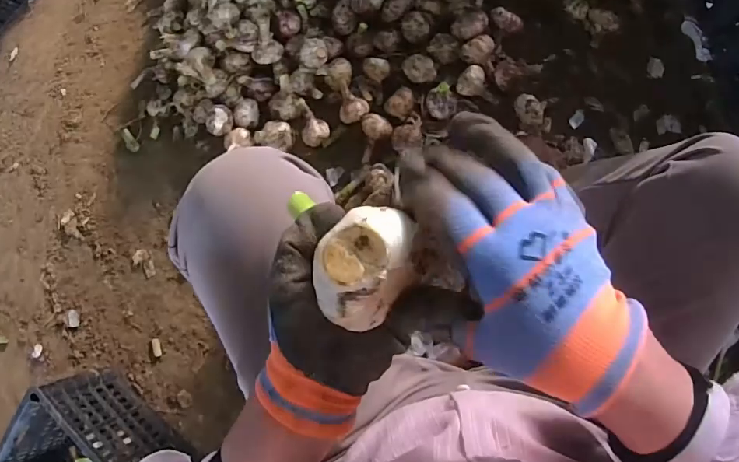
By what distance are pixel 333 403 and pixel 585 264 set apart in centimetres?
16.0

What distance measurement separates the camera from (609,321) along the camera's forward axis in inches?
7.93

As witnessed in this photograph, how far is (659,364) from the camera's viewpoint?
21.1cm

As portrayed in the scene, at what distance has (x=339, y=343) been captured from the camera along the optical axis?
0.261 meters

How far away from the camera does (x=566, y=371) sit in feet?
0.643

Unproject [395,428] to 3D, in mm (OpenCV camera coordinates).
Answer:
(22, 147, 336)

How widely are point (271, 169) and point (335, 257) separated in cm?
14.3

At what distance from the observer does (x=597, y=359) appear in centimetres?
19.4

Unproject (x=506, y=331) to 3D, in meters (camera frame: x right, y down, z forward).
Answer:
(0.061, 0.043, 0.200)

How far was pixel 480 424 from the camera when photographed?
305 mm

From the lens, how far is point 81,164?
82.9cm

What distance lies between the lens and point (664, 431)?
0.204 meters

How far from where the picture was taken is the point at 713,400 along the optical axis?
0.218 meters

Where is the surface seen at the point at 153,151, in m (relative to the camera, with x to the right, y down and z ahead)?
(-0.393, -0.155, 0.809)

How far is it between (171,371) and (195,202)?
0.570 m
